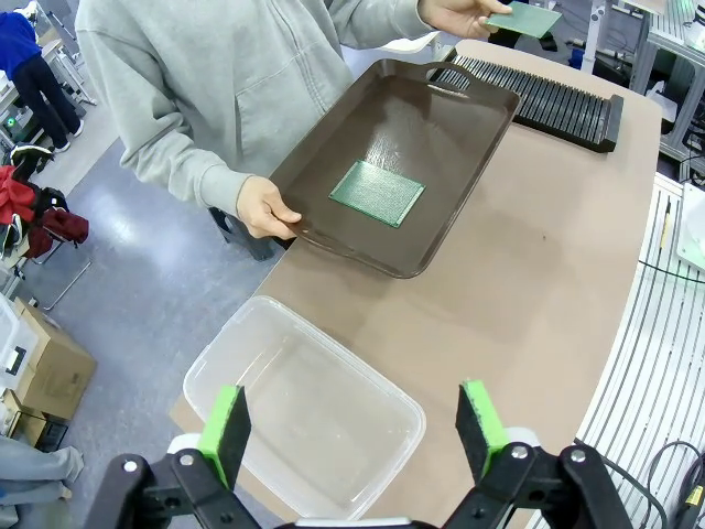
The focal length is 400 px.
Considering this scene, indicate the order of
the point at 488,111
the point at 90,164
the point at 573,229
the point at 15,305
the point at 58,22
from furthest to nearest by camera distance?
the point at 58,22 → the point at 90,164 → the point at 15,305 → the point at 573,229 → the point at 488,111

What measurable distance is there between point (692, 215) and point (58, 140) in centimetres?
424.7

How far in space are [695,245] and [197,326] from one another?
1.881 m

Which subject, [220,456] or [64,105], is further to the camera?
[64,105]

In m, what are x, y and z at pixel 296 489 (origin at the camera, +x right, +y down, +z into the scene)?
(-0.081, 0.318, 0.510)

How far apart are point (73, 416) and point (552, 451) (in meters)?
2.164

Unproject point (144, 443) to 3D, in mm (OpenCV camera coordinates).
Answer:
(-934, 780, 1497)

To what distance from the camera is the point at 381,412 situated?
571mm

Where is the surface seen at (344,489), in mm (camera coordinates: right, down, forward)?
(-13, 325, 526)

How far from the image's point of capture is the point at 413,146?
60.7 cm

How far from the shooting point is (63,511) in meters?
1.368

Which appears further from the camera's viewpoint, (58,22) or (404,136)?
(58,22)

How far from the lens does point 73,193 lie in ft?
8.333

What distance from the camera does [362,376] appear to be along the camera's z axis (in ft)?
1.719

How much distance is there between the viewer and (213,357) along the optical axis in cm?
58.1

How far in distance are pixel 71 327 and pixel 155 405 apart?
874 millimetres

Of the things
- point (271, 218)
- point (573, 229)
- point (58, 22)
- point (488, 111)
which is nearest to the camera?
point (271, 218)

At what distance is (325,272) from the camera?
707 millimetres

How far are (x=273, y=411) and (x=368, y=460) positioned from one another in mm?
172

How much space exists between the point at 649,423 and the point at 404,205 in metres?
0.624

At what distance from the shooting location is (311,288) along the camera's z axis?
698mm

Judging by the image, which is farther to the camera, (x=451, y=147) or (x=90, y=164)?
(x=90, y=164)

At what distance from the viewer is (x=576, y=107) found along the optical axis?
752 mm
